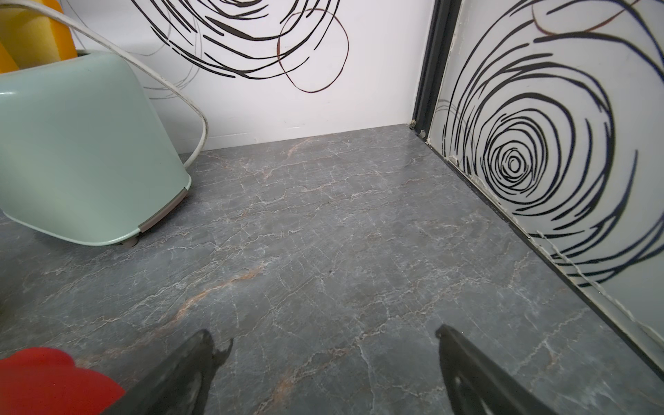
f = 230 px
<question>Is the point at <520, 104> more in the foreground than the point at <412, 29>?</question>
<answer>yes</answer>
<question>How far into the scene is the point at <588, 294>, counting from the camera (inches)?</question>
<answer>Around 9.5 inches.</answer>
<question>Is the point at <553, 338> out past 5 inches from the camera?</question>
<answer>yes</answer>
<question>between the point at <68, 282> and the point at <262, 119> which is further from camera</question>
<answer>I'd go with the point at <262, 119>.</answer>
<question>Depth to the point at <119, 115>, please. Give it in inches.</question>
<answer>Estimated at 8.6 inches.</answer>
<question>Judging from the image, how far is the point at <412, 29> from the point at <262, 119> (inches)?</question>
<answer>approx 11.9 inches</answer>
